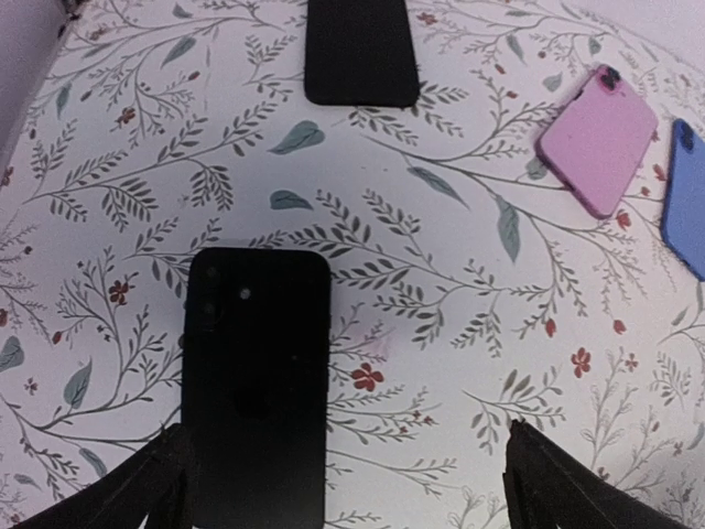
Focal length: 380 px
(1) At what distance from the camera does the point at (485, 223) appear? Roughly is fine.
Solution: Estimated at 201 millimeters.
(2) Depth reading at the point at (545, 506)? Roughly is fine.
Solution: Looks like 68 millimeters.
(3) Report the point-to-point distance between the point at (120, 375) and the point at (318, 115). Roughly is fine.
Solution: It comes to 183 millimeters.
(4) Find the distance between the point at (318, 115) and the camera. Roughly is fine.
Solution: I'd estimate 209 millimeters.
